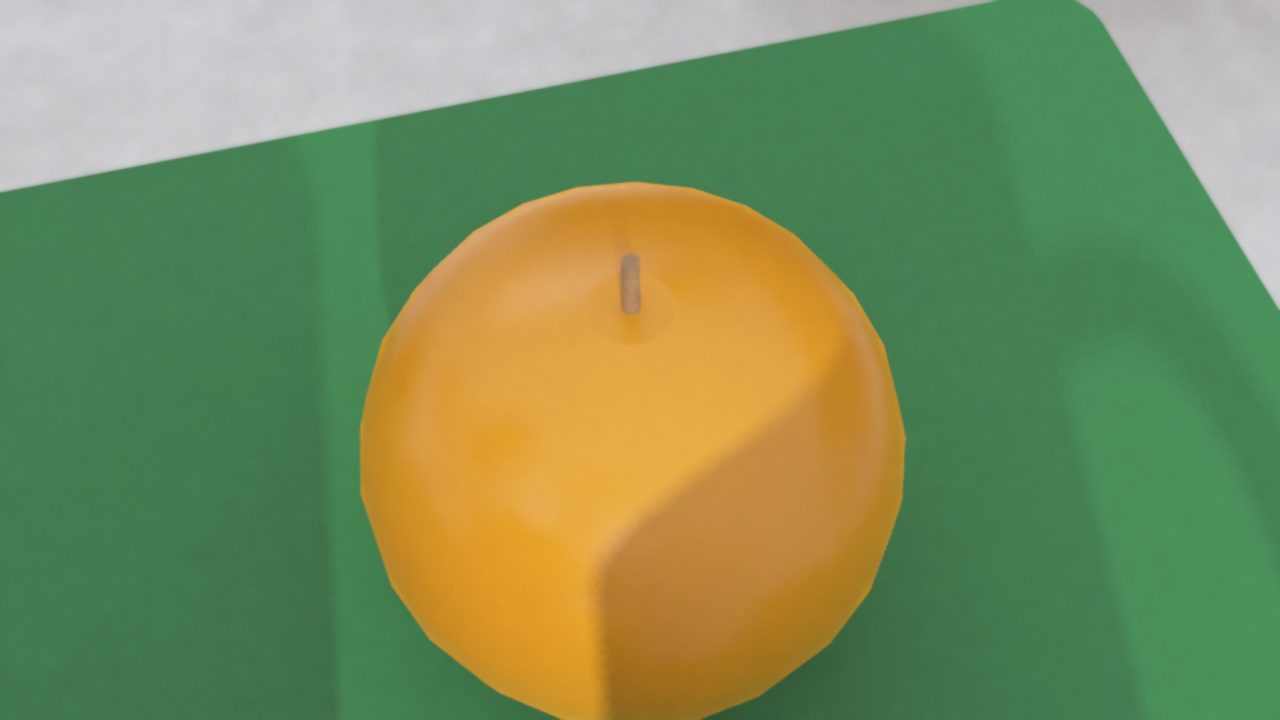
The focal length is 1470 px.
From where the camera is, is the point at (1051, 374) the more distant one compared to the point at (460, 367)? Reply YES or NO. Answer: YES
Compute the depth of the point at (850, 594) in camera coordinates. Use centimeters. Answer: 20.9
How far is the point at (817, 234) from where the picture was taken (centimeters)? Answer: 30.1
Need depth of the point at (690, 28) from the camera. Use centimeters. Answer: 158.5
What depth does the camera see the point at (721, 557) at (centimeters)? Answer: 19.1
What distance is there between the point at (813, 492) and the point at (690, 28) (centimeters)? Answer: 143.9
